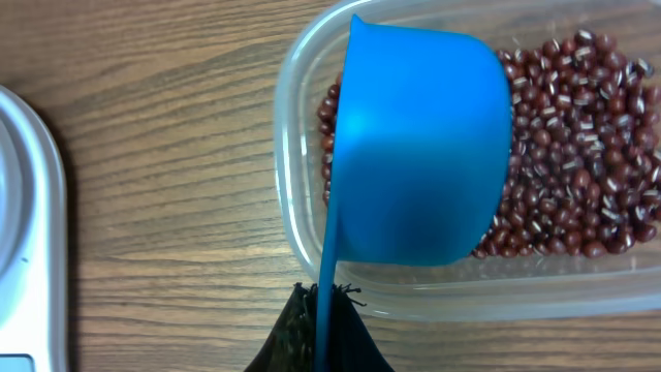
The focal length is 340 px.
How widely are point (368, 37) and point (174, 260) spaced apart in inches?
6.56

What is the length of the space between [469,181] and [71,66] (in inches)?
9.68

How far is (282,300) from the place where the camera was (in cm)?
18.7

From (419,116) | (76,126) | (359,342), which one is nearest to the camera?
(359,342)

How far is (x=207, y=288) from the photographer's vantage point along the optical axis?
192 mm

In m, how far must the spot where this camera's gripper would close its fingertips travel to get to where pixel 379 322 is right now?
0.10

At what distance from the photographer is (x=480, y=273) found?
175 mm

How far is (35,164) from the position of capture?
0.18 meters

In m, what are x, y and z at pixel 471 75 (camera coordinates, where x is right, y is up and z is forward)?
(0.041, 0.031, 0.094)

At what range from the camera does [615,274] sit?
16.7 cm

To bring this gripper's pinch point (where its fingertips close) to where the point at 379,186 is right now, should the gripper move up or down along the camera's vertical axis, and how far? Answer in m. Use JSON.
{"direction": "up", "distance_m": 0.034}

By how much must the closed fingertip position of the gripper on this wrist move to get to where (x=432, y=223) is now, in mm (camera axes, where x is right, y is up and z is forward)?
(30, 23, 2)

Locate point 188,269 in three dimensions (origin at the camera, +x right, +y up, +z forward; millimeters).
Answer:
(-81, -49, 194)

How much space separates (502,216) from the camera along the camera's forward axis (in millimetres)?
142

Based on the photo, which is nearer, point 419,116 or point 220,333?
point 419,116

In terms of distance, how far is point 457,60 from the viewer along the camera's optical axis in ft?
0.31

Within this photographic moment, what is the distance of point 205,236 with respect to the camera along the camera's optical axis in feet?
0.64

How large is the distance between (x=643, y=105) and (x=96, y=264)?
284 mm

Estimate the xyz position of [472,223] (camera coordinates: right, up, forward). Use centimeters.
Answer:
(4.3, -1.2, 9.8)

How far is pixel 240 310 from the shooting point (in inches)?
7.44

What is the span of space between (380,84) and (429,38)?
0.080 feet

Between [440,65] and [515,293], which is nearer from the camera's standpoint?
[440,65]

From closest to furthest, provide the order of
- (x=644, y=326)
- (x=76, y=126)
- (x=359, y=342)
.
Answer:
1. (x=359, y=342)
2. (x=644, y=326)
3. (x=76, y=126)

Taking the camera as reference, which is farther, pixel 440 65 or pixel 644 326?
pixel 644 326

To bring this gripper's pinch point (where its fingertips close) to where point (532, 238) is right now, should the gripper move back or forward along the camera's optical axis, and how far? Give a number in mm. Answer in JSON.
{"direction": "forward", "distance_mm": 44}

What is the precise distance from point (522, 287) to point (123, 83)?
10.14 inches
